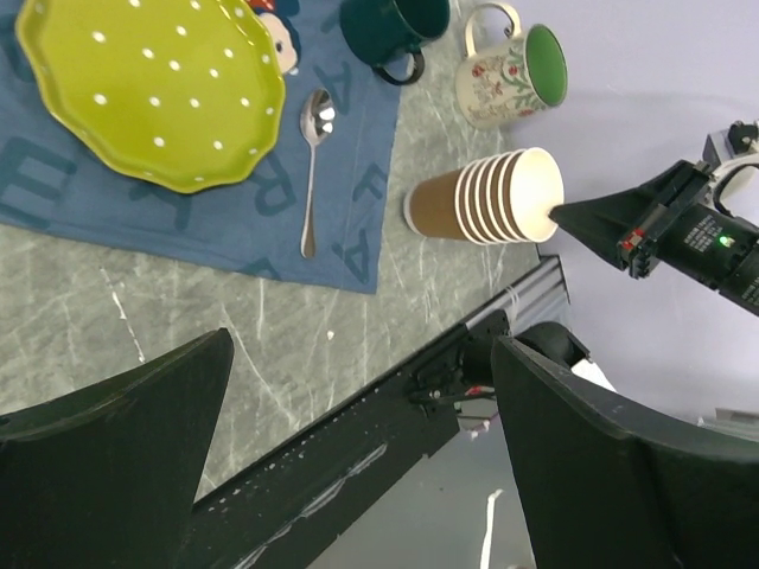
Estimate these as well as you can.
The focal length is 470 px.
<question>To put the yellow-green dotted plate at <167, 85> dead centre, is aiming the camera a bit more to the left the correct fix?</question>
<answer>yes</answer>
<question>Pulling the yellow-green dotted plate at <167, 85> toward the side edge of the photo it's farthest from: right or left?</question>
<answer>right</answer>
